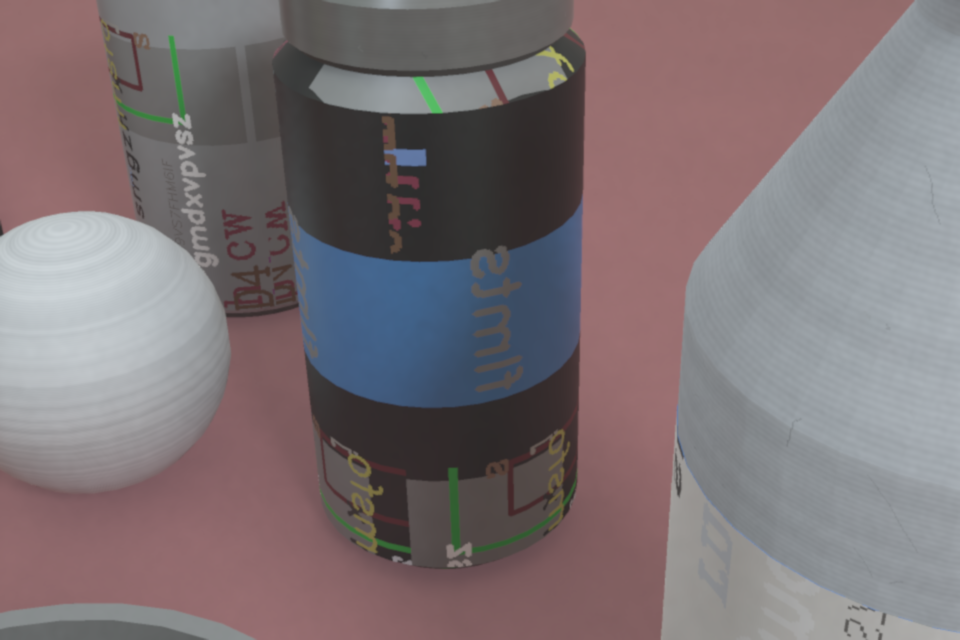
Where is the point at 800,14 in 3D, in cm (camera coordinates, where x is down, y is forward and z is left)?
(-14.1, 60.5, -14.8)

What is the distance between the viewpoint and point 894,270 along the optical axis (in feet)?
0.417

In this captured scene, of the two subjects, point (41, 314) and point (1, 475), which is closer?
point (41, 314)

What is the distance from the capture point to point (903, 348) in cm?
12.6

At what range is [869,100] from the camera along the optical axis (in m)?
0.134

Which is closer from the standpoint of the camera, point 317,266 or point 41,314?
point 317,266

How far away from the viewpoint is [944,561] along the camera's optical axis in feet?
0.420

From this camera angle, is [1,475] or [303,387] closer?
[1,475]

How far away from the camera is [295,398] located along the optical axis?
353mm

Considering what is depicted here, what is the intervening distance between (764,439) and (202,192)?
0.255 meters

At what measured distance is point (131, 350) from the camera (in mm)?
285

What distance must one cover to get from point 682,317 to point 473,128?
0.165m

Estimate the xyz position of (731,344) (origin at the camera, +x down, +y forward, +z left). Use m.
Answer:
(0.003, 0.141, -0.027)

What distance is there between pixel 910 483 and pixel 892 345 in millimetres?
13

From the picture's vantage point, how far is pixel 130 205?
0.454 m

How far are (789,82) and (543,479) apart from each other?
0.304 meters

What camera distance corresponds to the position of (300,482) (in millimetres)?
322
